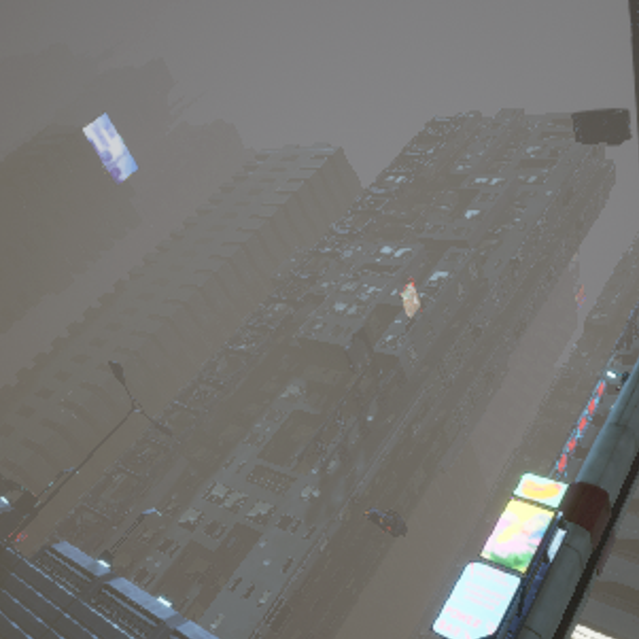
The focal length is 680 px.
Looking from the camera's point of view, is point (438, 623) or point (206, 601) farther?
point (206, 601)

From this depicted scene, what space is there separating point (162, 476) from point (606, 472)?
1978 inches

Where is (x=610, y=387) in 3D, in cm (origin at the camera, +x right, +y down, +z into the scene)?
(2081, 512, 4786)

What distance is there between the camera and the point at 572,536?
1386 cm

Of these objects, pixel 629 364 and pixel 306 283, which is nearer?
pixel 629 364

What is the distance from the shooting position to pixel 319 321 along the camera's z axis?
217 ft

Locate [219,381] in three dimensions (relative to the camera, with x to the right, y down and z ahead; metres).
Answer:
(-9.55, 6.34, 65.38)

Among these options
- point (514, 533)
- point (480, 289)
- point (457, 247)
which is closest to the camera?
point (514, 533)

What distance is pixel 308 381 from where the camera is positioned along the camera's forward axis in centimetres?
6448

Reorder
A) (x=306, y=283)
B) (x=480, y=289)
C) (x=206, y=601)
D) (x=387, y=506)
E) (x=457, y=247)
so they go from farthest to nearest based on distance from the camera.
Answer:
(x=306, y=283), (x=457, y=247), (x=480, y=289), (x=387, y=506), (x=206, y=601)

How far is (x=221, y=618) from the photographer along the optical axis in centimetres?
4751

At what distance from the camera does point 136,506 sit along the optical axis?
57704 mm

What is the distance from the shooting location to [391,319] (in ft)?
214

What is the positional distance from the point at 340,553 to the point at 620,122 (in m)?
37.7

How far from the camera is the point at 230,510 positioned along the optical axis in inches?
2185

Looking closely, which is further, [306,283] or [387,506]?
[306,283]

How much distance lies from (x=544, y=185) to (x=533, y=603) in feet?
224

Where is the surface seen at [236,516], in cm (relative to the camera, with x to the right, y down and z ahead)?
(-675, 1649, 5449)

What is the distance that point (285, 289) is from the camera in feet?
246

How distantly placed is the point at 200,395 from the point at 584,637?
4097cm

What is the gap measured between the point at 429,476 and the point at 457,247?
24.3 m

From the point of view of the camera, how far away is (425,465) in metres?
60.8

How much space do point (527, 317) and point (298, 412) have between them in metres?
27.7
